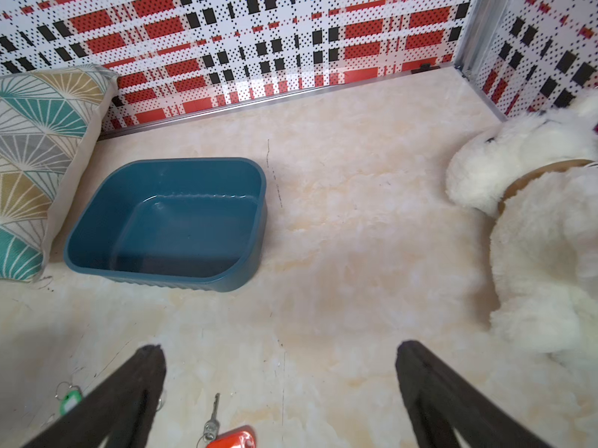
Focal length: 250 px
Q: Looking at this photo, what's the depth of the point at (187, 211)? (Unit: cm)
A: 37 centimetres
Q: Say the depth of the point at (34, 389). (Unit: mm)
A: 265 millimetres
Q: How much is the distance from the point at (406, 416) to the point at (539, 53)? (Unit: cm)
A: 52 centimetres
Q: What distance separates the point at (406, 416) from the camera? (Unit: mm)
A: 235 millimetres
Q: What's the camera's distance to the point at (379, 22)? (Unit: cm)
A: 48 centimetres
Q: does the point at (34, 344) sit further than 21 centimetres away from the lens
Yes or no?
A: Yes
